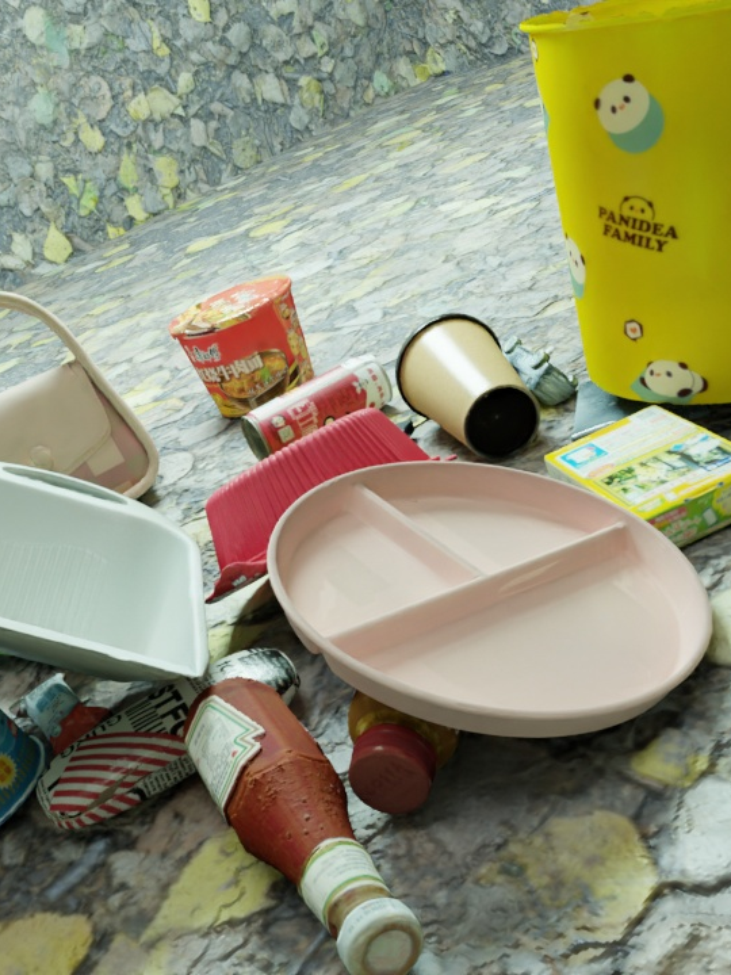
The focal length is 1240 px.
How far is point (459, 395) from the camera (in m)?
0.930
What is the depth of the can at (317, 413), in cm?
111.6
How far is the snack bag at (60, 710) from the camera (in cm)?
80.4
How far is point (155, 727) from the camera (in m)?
0.686
